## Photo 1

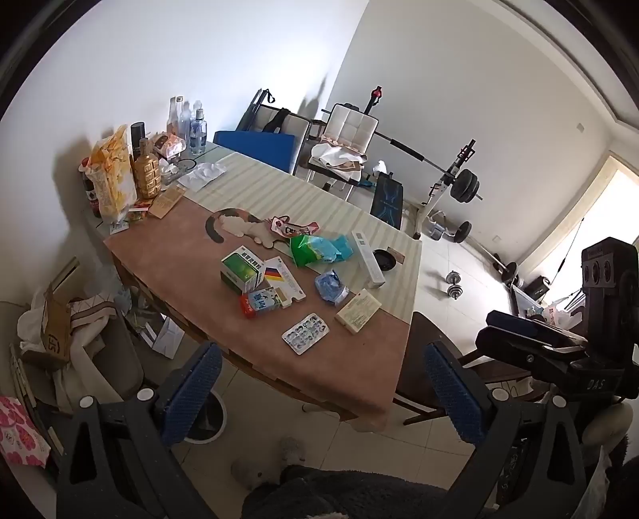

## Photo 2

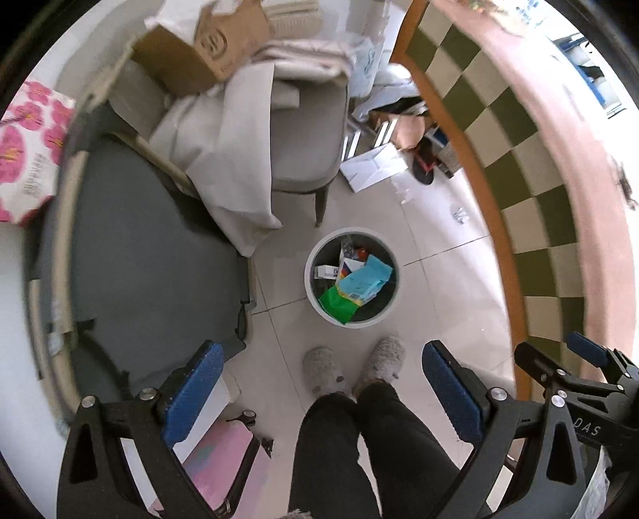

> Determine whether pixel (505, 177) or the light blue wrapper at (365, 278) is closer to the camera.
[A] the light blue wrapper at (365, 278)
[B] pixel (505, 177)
B
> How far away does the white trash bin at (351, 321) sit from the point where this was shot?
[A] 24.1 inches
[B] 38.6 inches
A
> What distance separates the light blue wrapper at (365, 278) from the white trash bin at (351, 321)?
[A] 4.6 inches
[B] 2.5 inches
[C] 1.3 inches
A
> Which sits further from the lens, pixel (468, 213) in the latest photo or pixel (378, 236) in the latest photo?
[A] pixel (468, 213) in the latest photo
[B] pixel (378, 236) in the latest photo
A
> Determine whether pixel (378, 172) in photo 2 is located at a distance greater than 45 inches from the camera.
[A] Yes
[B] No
B
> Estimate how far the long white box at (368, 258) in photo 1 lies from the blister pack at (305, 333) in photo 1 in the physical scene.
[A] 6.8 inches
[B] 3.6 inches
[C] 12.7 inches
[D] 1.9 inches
C
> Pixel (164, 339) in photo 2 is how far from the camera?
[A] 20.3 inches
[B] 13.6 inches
B
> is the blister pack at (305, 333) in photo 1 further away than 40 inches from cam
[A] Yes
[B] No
B
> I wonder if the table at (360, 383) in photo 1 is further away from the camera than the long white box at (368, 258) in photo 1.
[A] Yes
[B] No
B
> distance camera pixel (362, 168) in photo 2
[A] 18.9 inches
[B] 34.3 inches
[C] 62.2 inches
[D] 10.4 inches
B
